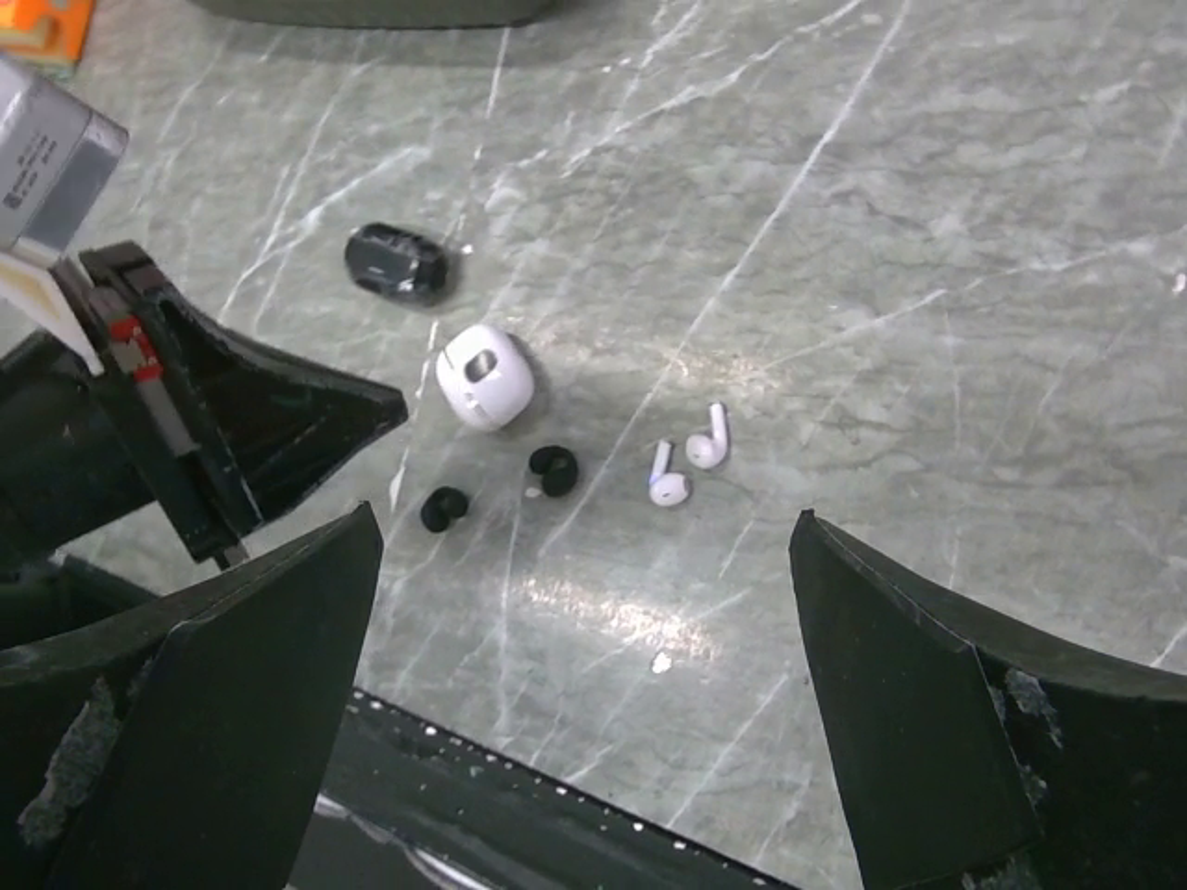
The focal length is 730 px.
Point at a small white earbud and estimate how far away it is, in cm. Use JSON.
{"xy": [707, 453], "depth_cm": 33.2}
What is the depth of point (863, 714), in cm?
10.7
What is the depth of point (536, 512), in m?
0.376
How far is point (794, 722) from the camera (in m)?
0.318
